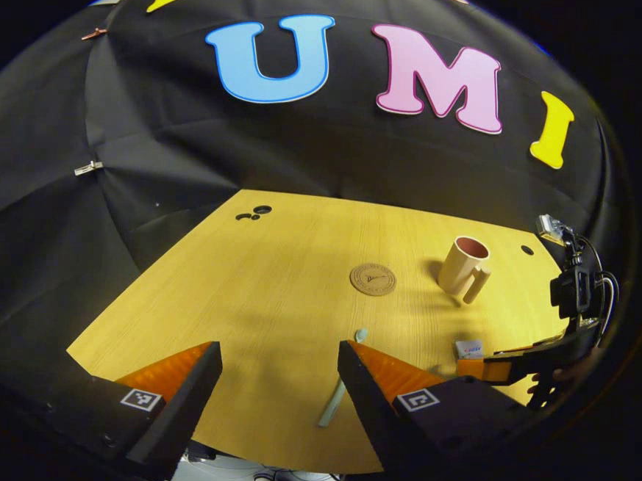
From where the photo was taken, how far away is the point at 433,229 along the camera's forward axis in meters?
0.627

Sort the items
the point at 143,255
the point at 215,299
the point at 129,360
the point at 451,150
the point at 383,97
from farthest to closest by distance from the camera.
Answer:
the point at 143,255 → the point at 451,150 → the point at 383,97 → the point at 215,299 → the point at 129,360

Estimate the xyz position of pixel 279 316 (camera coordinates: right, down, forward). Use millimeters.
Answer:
(-62, 135, 347)

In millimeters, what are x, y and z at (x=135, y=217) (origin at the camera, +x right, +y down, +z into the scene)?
(-579, -89, 574)

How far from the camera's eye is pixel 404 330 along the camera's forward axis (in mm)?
340

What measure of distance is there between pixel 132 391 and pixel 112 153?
2.503 feet

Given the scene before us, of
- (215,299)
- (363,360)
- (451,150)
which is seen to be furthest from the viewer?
(451,150)

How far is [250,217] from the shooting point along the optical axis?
2.005 ft

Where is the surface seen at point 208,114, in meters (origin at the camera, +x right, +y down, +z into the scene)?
(-0.303, -0.419, 0.529)

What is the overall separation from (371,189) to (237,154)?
16.68 inches

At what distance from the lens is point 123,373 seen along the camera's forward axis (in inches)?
7.62

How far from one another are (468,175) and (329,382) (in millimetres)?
679

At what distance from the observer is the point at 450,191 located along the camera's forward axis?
2.101ft

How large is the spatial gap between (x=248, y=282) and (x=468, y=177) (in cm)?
67.4

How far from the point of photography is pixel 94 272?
475 mm

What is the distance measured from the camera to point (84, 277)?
0.440 metres

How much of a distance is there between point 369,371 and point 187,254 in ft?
1.524

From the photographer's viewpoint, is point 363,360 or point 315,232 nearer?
point 363,360

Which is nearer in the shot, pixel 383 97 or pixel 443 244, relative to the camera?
pixel 383 97

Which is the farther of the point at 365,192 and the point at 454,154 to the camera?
the point at 365,192

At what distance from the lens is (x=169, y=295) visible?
1.132 ft

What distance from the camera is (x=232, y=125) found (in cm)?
56.5

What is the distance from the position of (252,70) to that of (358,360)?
67.6 centimetres
